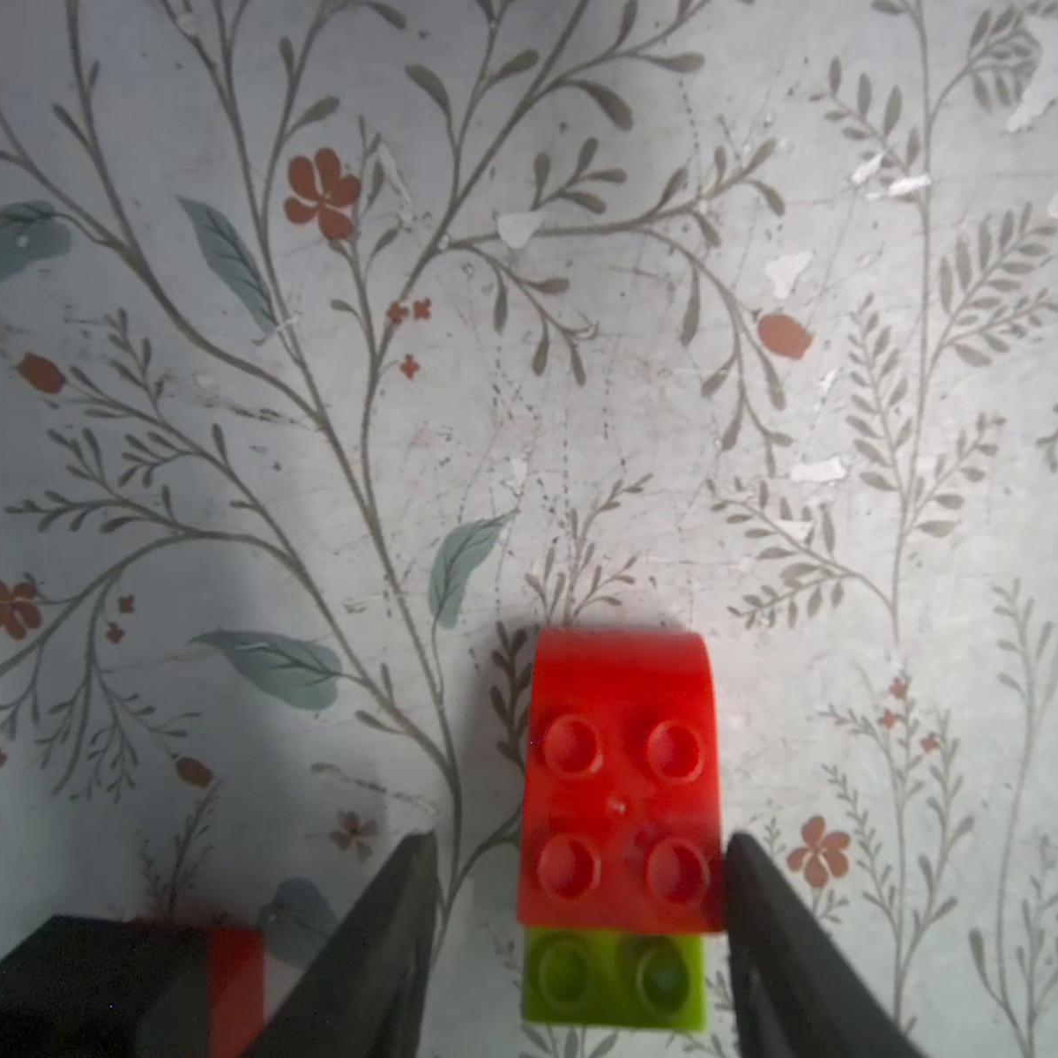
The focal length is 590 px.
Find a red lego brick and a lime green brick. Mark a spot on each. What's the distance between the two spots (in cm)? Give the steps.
Red lego brick: at (620, 779), depth: about 9.5 cm
Lime green brick: at (612, 975), depth: about 9.4 cm
Gap in the image plane: about 2.9 cm
Depth gap = 9.5 - 9.4 = 0.1 cm
Total distance = sqrt(gap in the image plane^2 + depth gap^2) = sqrt(2.9^2 + 0.1^2) = 2.9 cm
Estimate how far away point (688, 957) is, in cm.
9.3
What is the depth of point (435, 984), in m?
0.134
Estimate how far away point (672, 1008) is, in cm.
9.2
